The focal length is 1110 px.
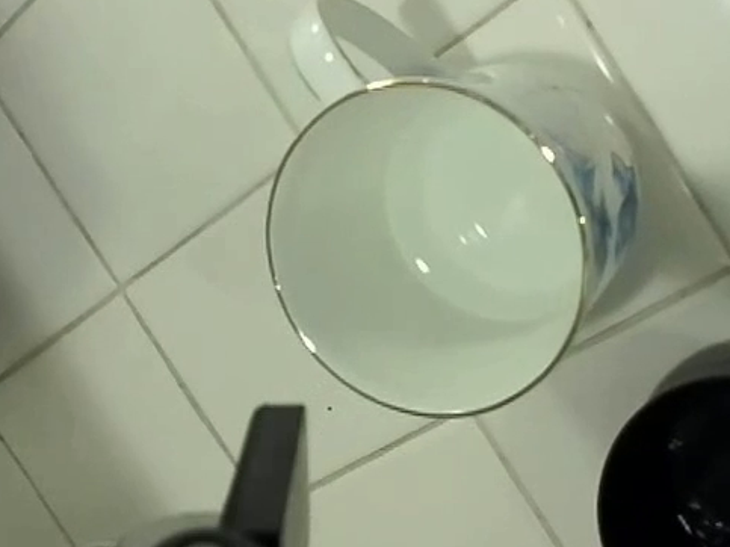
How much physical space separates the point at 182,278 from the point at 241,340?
0.037 meters

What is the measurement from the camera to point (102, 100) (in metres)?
0.462

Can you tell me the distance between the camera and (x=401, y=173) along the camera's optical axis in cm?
33.8

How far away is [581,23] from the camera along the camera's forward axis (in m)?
0.363

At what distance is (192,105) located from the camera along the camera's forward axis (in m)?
0.442

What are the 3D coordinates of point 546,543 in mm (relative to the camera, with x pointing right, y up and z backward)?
(70, -104, -420)

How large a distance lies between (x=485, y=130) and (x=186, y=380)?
0.208 meters

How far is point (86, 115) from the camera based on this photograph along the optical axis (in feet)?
1.532

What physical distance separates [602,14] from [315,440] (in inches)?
8.15

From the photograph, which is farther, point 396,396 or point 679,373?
point 679,373

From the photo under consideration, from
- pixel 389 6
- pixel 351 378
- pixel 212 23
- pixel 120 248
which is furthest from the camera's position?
pixel 120 248

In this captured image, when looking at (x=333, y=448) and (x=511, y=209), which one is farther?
(x=333, y=448)

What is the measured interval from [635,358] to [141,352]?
0.223 m

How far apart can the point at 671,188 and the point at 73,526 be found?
0.344 m

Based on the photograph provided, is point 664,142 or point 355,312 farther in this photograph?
point 664,142

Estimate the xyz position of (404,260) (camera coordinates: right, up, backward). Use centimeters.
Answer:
(1.3, 0.4, -34.8)

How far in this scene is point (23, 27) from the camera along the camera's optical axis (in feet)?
1.538

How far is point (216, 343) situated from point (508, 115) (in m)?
0.215

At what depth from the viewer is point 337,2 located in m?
0.328

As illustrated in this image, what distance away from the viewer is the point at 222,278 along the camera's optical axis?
462 millimetres

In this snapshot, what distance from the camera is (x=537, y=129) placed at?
296 millimetres

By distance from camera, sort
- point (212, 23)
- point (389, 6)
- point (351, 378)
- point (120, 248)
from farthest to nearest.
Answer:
1. point (120, 248)
2. point (212, 23)
3. point (389, 6)
4. point (351, 378)

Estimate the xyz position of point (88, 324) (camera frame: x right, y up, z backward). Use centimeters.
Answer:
(-12.4, -2.3, -50.4)
